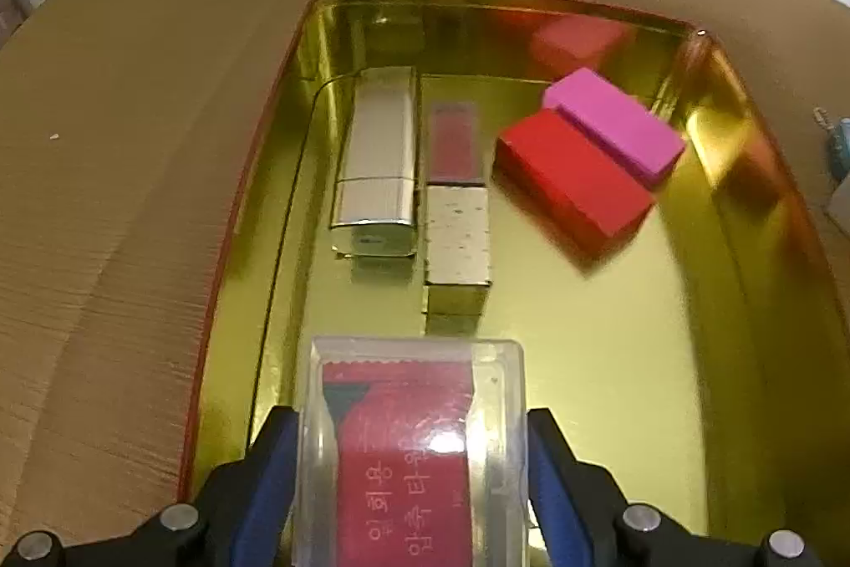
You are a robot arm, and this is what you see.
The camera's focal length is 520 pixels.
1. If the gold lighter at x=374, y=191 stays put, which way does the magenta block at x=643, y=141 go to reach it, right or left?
Left.
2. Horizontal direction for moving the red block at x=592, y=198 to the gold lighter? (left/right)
Left.
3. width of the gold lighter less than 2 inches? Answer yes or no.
Yes.
